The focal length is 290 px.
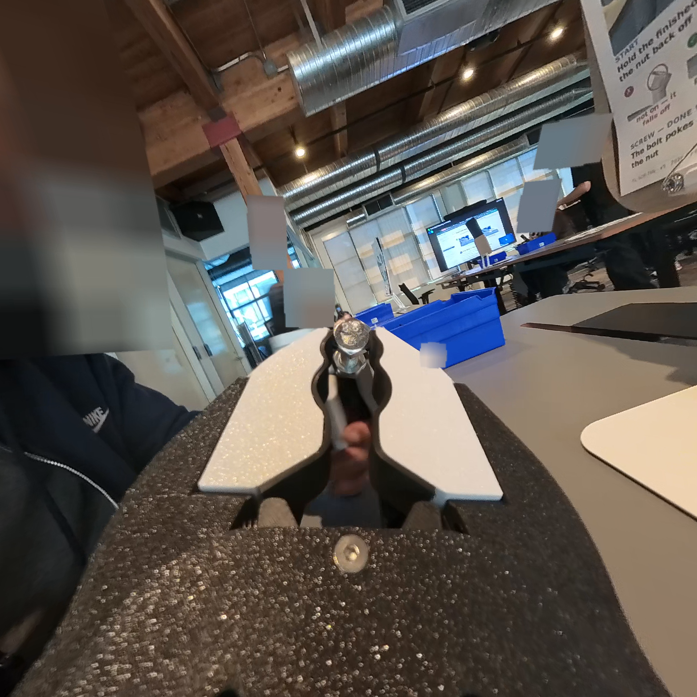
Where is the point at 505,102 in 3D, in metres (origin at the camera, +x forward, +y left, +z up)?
(4.346, -2.339, 3.650)

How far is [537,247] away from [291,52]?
2.781 metres

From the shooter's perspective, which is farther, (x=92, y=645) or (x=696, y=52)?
(x=696, y=52)

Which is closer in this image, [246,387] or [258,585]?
[258,585]

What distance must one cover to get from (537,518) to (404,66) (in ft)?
11.135

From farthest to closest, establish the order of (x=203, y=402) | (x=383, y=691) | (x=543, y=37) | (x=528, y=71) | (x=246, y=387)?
(x=528, y=71) > (x=543, y=37) > (x=203, y=402) > (x=246, y=387) > (x=383, y=691)

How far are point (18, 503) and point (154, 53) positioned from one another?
357.9 centimetres

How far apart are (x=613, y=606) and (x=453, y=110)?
572.6 centimetres

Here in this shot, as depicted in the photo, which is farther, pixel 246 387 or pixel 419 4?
pixel 419 4

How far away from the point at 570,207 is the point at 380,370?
12.181 ft

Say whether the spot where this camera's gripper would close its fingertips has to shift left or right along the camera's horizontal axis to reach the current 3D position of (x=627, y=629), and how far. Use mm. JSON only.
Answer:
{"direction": "right", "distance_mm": 43}

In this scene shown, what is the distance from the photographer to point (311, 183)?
14.624ft

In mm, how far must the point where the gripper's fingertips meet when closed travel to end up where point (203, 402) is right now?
3413

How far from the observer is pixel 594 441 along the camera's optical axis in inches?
8.46

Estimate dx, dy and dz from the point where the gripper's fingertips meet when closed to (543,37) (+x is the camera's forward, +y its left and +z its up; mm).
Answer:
(3485, -2421, 3846)

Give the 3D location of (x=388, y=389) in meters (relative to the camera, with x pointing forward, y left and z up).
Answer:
(0.094, -0.013, -0.013)

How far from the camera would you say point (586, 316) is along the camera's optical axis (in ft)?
1.606

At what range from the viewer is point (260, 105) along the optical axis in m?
2.817

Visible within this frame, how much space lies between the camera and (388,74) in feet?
8.039

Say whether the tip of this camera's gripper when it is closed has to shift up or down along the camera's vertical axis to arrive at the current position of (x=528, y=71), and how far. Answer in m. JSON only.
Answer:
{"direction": "up", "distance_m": 4.289}

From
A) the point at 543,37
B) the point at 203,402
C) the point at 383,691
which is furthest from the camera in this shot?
the point at 543,37

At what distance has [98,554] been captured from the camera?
2.06 inches

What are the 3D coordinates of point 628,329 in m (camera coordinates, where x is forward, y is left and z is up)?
(0.374, -0.359, 0.024)

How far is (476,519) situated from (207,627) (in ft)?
0.162

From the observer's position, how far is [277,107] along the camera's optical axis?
2816mm

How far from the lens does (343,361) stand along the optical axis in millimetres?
144

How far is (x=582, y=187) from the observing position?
2.416 m
